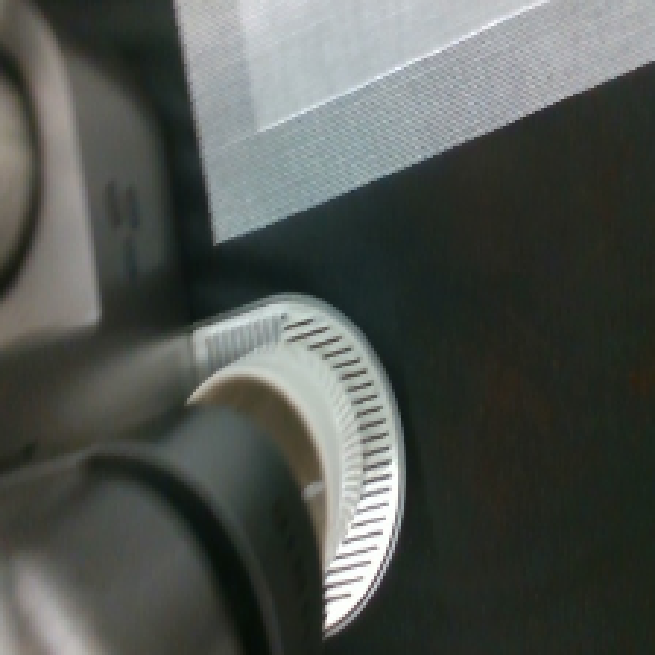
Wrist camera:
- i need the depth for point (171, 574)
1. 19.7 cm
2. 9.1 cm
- 1. 19.7 cm
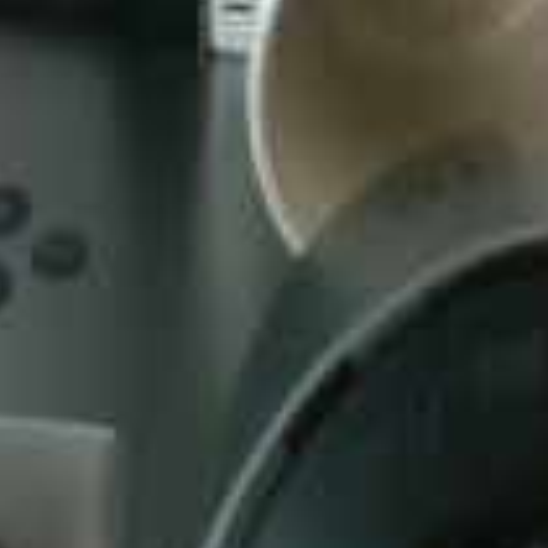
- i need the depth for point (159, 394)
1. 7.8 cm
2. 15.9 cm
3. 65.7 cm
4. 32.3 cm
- 4. 32.3 cm
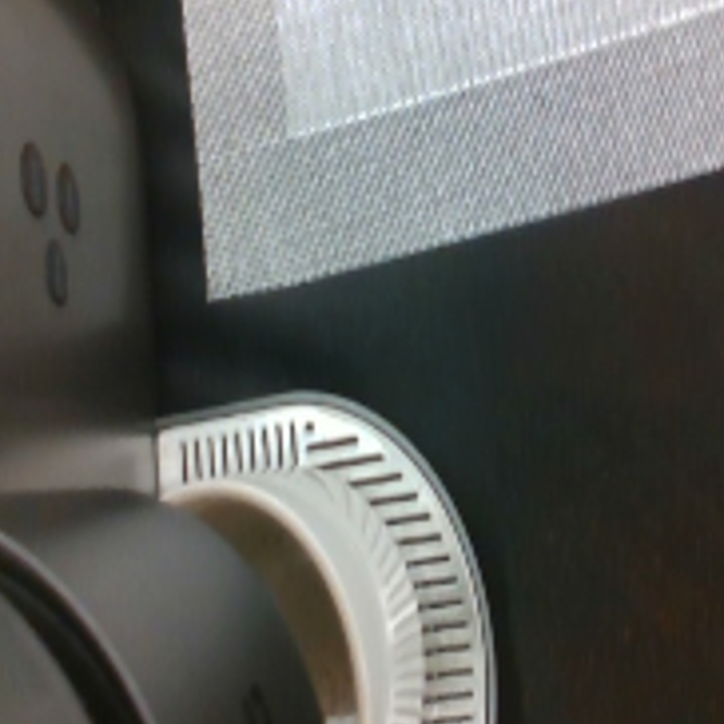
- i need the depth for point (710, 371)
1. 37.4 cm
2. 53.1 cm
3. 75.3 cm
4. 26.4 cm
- 1. 37.4 cm
